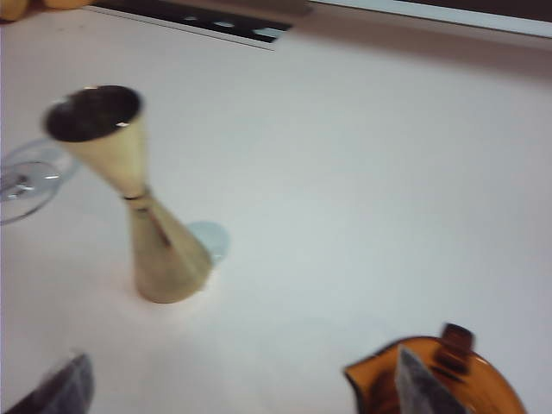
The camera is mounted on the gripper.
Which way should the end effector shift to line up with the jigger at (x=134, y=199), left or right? left
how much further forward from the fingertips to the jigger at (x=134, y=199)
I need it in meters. around 0.114 meters
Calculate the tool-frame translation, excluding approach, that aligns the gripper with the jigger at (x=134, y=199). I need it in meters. 0.071 meters left, 0.024 meters down
